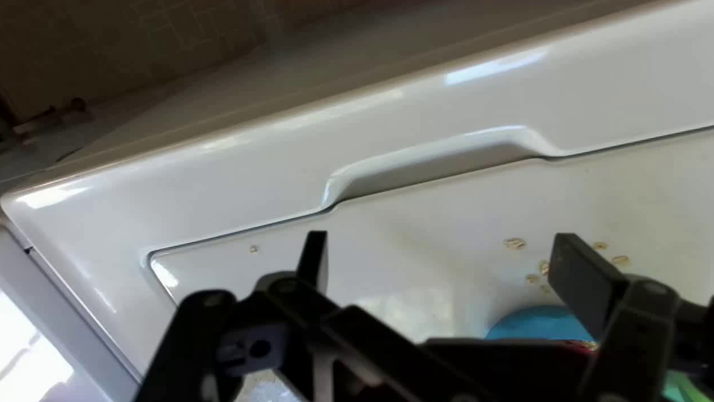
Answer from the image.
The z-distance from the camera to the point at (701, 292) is 29.7 cm.
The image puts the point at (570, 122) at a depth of 25.5 cm.
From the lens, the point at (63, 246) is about 35.9 cm away.
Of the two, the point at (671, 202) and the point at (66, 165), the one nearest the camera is the point at (671, 202).
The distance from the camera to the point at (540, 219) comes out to 28.8 cm.
